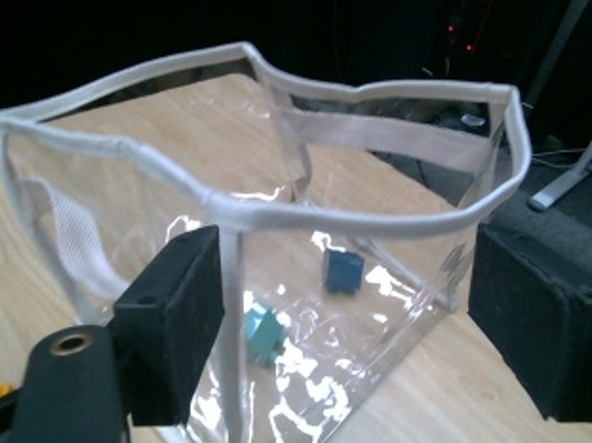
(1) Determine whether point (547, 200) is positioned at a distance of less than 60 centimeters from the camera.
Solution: no
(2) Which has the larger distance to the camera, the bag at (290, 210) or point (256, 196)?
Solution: Point (256, 196) is further away.
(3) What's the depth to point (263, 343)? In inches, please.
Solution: Around 12.0 inches.
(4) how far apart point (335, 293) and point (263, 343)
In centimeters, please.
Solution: Estimated: 9.2 centimeters.
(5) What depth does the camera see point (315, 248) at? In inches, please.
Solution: It's roughly 16.1 inches from the lens.
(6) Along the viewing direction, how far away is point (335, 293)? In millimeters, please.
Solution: Around 370 millimeters.
